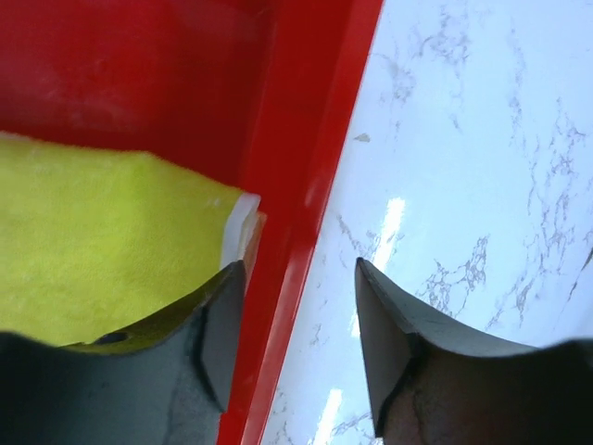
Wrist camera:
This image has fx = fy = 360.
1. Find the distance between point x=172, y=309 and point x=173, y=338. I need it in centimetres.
~2.3cm
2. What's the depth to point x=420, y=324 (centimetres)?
~8.4cm
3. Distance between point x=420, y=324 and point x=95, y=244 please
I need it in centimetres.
~14.7cm
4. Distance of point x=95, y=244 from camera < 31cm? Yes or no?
Yes
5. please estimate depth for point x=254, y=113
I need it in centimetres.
~20.8cm
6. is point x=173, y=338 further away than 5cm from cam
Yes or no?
Yes
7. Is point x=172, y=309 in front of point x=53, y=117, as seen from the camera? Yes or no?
Yes
